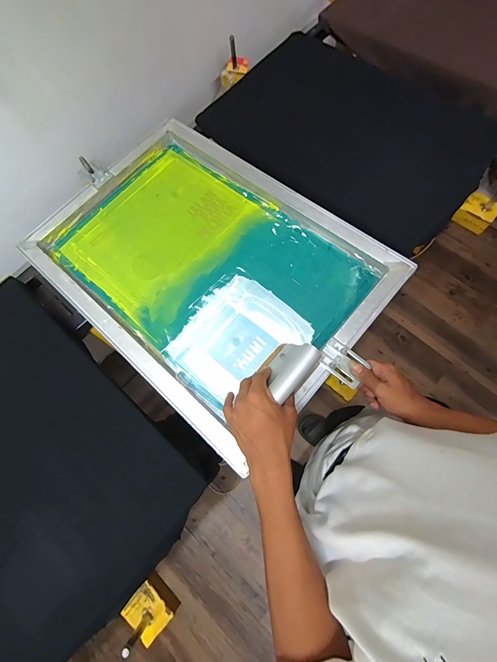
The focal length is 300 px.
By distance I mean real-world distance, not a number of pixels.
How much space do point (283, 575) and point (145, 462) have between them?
34.1cm

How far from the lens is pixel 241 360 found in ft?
1.769

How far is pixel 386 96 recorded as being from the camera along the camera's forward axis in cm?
78.6

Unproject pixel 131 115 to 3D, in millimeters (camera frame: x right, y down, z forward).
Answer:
(-308, -566, 791)

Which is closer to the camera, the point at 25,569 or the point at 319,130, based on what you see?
the point at 25,569

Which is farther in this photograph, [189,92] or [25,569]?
[189,92]

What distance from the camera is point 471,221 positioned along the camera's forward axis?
0.654 metres

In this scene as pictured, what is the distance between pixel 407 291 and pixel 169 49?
51.65 inches

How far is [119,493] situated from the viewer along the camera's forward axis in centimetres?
52.9

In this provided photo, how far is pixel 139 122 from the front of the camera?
0.812 metres

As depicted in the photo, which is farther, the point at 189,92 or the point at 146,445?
the point at 189,92

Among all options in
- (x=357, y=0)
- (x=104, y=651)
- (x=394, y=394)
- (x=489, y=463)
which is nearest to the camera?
(x=489, y=463)

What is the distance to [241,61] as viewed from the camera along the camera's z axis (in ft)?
2.740

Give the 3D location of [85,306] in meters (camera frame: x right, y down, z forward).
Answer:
(-0.314, -0.047, 0.579)

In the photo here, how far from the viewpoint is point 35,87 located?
0.607 metres

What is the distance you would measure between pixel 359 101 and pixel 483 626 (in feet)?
3.421

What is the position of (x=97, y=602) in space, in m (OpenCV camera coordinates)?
(-0.241, 0.433, 0.479)

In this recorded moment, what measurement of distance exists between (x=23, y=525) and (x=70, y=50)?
918 millimetres

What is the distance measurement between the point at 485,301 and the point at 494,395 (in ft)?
1.470

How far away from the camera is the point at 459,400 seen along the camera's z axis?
4.382ft

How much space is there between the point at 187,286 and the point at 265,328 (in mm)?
179

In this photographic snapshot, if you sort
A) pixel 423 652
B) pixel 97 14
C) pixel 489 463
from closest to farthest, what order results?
pixel 423 652 < pixel 489 463 < pixel 97 14

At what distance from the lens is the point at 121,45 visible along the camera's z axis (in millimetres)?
699
